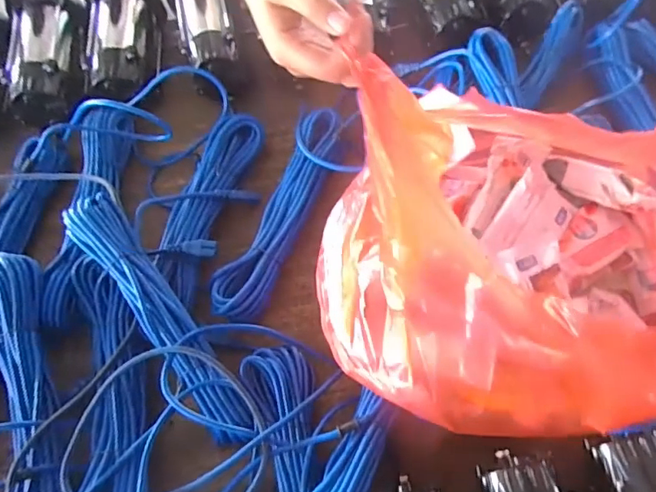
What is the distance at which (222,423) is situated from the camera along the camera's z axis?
569 mm

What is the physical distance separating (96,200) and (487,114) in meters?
0.482

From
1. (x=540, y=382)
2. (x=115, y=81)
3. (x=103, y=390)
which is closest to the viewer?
(x=540, y=382)

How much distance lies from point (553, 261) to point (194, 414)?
428 mm

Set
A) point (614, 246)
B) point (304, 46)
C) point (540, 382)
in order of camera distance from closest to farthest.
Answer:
point (304, 46) → point (540, 382) → point (614, 246)

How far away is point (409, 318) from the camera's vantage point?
424 mm

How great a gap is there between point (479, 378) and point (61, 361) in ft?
1.665

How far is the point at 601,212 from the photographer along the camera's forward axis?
551mm

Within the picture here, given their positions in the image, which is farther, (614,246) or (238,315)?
(238,315)

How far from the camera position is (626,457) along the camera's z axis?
452 mm

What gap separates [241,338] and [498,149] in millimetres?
384

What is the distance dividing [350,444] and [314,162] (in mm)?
398

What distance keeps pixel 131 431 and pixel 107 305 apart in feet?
0.544

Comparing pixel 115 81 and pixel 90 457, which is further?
pixel 115 81

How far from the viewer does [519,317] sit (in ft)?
1.541

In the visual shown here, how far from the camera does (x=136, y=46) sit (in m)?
0.837

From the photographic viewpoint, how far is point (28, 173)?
76.0 cm

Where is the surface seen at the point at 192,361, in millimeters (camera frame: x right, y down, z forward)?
(-154, 136, 586)

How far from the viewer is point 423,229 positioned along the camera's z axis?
39.2cm

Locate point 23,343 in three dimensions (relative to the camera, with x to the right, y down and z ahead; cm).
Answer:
(-35.2, 11.8, 62.5)

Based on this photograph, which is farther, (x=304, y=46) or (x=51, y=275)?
(x=51, y=275)

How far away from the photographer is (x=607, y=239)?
53.5cm

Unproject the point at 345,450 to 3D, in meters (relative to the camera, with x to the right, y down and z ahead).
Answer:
(0.020, 0.222, 0.519)
